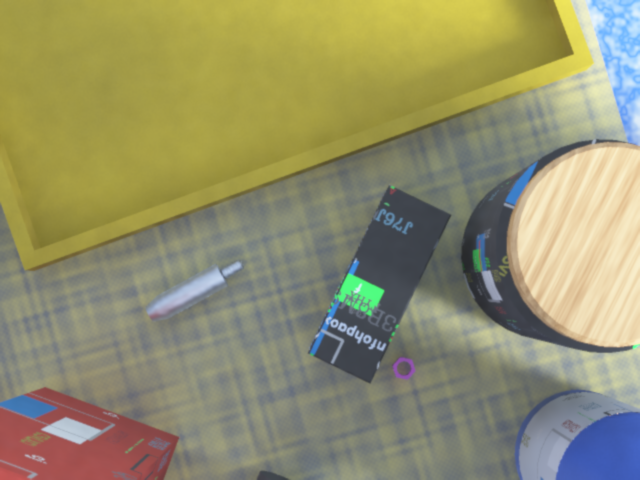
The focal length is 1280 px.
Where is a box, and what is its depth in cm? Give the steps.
Pixel: (379, 284)
Edge pixels: (338, 368), (419, 200)
Apparent size = sqrt((419 - 338)^2 + (368 - 200)^2) = 187 px
True size: about 7.8 cm
Distance = focal length * true size / apparent size = 1280 * 7.8 / 187 = 53.4 cm
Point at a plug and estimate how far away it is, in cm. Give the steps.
Pixel: (191, 291)
Edge pixels: (148, 314), (242, 263)
Apparent size = sqrt((242 - 148)^2 + (314 - 263)^2) = 107 px
True size: about 5.0 cm
Distance = focal length * true size / apparent size = 1280 * 5.0 / 107 = 59.8 cm
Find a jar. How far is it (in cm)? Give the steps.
Pixel: (562, 248)
Edge pixels: (550, 153), (550, 342)
Apparent size = 342 - 153 = 189 px
True size: about 7.0 cm
Distance = focal length * true size / apparent size = 1280 * 7.0 / 189 = 47.4 cm
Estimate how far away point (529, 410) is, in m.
0.608
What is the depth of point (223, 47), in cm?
61.2
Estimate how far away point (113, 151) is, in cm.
61.1
